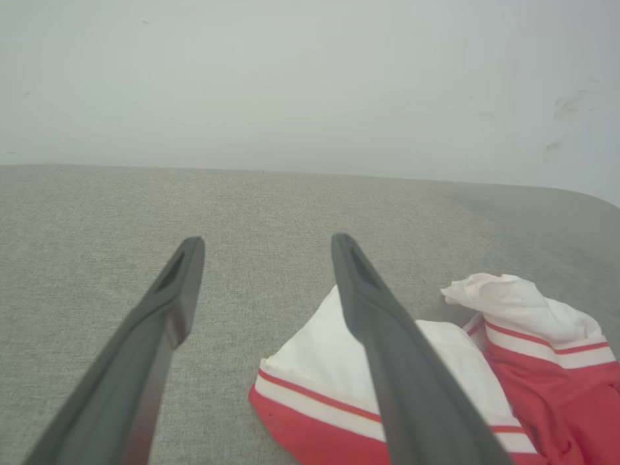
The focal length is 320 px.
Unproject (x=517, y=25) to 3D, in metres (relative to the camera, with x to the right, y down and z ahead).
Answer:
(0.374, -0.374, 0.580)

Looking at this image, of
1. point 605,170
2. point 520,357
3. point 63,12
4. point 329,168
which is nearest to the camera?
point 520,357

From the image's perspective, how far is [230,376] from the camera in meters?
0.21

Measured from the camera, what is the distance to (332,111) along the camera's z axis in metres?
0.61

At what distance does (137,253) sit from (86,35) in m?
0.42

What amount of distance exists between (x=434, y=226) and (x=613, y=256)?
234mm

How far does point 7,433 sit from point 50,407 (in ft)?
0.08

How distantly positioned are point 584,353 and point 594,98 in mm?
728

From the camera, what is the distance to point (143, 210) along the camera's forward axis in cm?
33.2

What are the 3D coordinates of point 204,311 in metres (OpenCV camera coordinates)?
(-0.082, 0.061, 0.243)

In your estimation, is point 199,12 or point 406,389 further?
point 199,12

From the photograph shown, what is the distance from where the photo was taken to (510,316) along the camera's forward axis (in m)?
0.22

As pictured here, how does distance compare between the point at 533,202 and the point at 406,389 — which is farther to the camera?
the point at 533,202

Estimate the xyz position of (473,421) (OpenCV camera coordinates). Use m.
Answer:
(0.027, 0.032, 0.056)

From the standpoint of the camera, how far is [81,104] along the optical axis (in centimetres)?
50.9

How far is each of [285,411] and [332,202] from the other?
0.859 feet

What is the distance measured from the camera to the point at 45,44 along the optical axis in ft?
1.47

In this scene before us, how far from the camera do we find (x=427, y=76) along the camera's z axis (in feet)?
1.98

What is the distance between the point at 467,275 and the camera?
32.7 cm

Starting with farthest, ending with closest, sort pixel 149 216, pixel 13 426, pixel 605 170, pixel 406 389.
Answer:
pixel 605 170 > pixel 149 216 > pixel 13 426 > pixel 406 389

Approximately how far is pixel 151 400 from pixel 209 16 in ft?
1.87

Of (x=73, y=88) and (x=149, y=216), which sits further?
(x=73, y=88)

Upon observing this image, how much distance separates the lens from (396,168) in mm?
711
